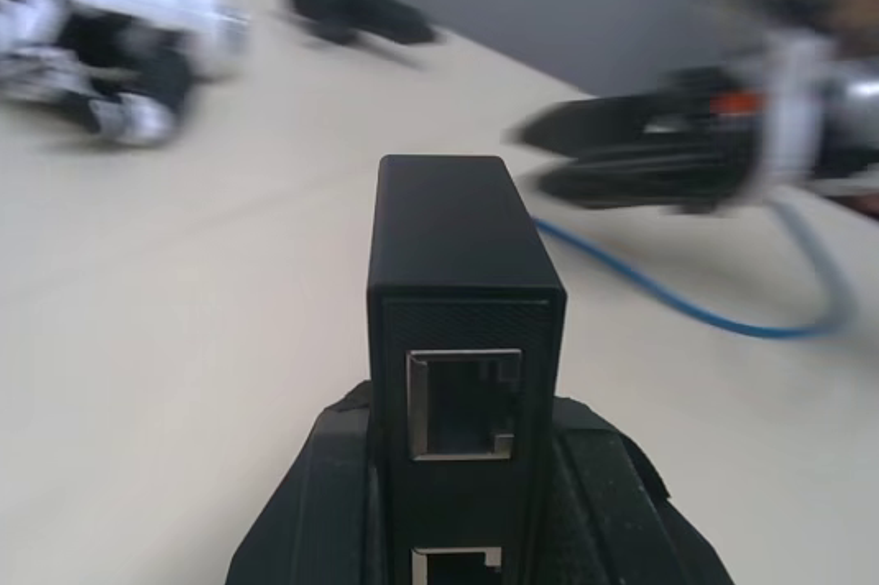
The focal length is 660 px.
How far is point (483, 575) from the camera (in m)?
0.08
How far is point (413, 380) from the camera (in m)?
0.07
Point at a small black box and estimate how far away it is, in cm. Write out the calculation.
Location: (462, 368)
Opposite edges: (375, 403), (551, 403)
Span in the image = 551 - 375 = 176 px
True span ≈ 1.9 cm
Depth = focal length × true span / span in the image = 660 × 1.9 / 176 = 7.1 cm
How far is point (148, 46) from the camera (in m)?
0.34
